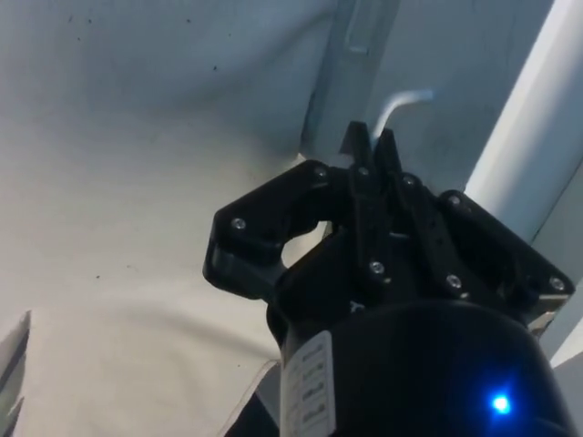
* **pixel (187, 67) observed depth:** 49.8 cm.
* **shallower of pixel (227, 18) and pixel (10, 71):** Pixel (10, 71).
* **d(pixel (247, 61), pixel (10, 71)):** 20.4 cm.
